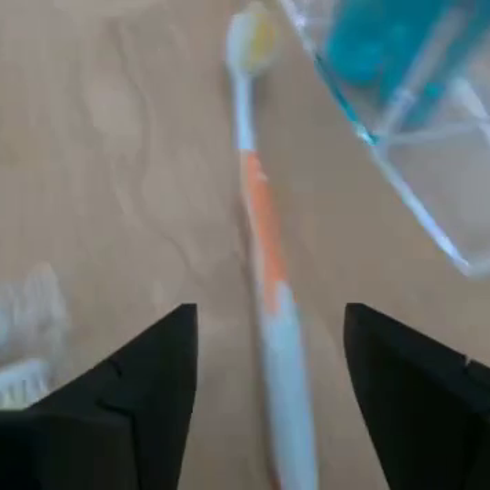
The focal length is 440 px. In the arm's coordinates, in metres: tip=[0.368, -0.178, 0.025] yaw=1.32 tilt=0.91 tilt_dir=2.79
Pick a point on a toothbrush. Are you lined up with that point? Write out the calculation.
Toothbrush: pixel (251, 28)
Spot straight below the gripper: (253, 349)
Offset right in the image ≈ 0.001 m
Offset up in the image ≈ 0.132 m
Image right, in the arm's axes = (cos(yaw), sin(yaw)) = (cos(1.32), sin(1.32)) = (0.248, 0.969)
Image up, in the arm's axes = (-sin(yaw), cos(yaw)) = (-0.969, 0.248)
Move = offset right · image right + offset up · image up = 0.001 · (0.248, 0.969) + 0.132 · (-0.969, 0.248) = (-0.128, 0.034) m
Target = tip + move = (0.368, -0.178) + (-0.128, 0.034) = (0.240, -0.144) m
Length of the move = √((-0.128)² + 0.034²) = 0.132 m
Lined up (within 0.02 m)? 0.132 ≥ 0.02, so no
